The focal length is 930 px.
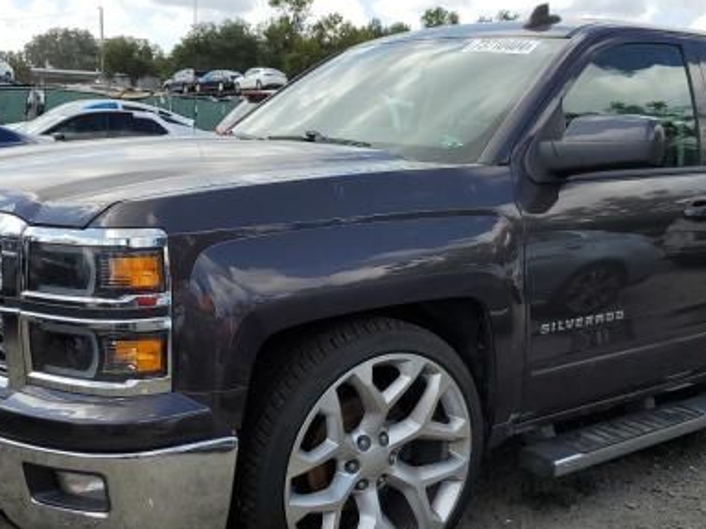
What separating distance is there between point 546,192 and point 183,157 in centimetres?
118

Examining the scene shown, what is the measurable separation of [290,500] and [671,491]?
183 centimetres

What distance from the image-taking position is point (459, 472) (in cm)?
297

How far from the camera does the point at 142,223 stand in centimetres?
233

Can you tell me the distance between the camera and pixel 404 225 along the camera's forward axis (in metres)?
2.76

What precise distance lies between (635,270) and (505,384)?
69 centimetres

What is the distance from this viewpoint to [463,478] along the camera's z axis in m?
2.98

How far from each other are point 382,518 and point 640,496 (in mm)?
1319

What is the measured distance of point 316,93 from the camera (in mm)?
4080

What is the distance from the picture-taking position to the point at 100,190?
8.15ft

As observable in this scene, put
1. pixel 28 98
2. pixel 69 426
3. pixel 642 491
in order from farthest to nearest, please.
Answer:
pixel 28 98
pixel 642 491
pixel 69 426

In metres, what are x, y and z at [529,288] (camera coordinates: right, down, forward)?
(0.58, 0.08, 3.03)

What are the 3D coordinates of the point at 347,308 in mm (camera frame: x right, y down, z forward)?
(-14, 124, 2614)

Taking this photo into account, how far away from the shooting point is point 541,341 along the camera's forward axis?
310 centimetres

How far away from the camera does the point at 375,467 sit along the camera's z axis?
277cm

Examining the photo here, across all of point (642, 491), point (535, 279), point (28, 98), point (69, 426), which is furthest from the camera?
point (28, 98)

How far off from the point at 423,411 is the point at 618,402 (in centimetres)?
108

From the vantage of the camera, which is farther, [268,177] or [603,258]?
[603,258]

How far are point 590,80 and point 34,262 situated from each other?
2054mm

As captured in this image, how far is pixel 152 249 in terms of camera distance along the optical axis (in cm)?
232

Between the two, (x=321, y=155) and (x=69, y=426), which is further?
(x=321, y=155)

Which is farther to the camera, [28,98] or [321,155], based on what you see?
[28,98]

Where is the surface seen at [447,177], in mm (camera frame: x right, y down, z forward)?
(292, -268, 2887)
